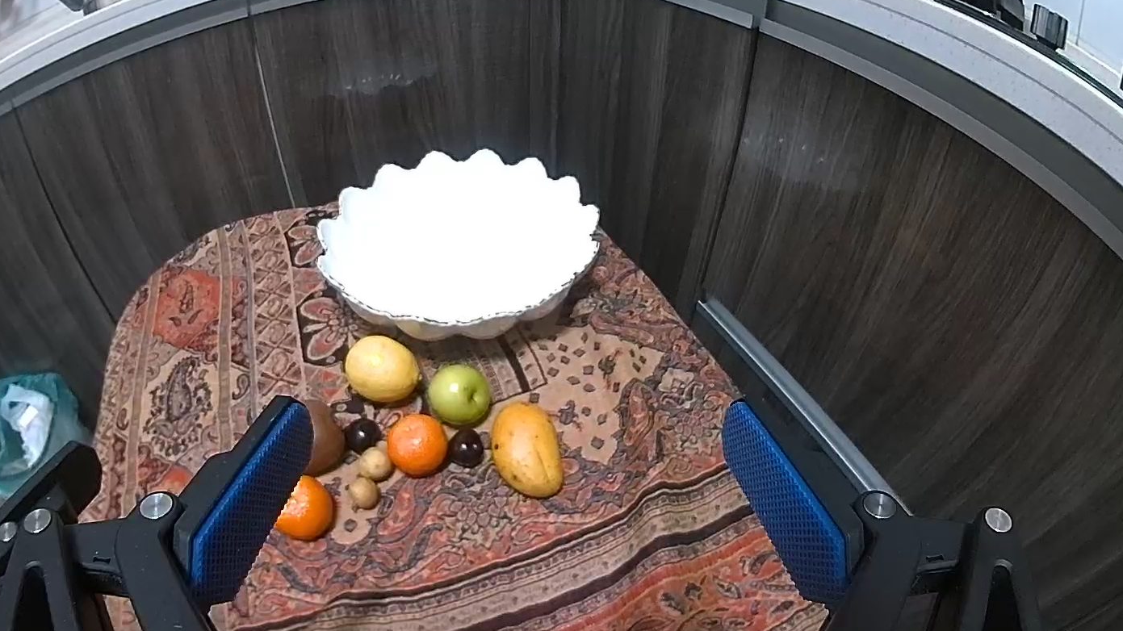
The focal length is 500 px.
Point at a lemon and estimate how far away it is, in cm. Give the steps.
Pixel: (383, 368)
Edges: (348, 351), (417, 391)
Size in pixels = sqrt((417 - 348)^2 + (391 - 351)^2) = 80 px
Physical size ≈ 6.6 cm
Depth = focal length * physical size / size in pixels = 500 * 6.6 / 80 = 41.2 cm
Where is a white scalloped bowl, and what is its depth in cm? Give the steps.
Pixel: (458, 254)
Edges: (322, 249), (594, 241)
Size in pixels = sqrt((594 - 322)^2 + (249 - 241)^2) = 272 px
Physical size ≈ 27.6 cm
Depth = focal length * physical size / size in pixels = 500 * 27.6 / 272 = 50.7 cm
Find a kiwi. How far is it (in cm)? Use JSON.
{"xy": [326, 438], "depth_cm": 33.6}
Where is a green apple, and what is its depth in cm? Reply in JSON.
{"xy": [459, 396], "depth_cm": 36.9}
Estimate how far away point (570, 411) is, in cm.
39.5
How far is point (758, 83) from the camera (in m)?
0.41
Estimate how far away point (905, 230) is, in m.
0.30
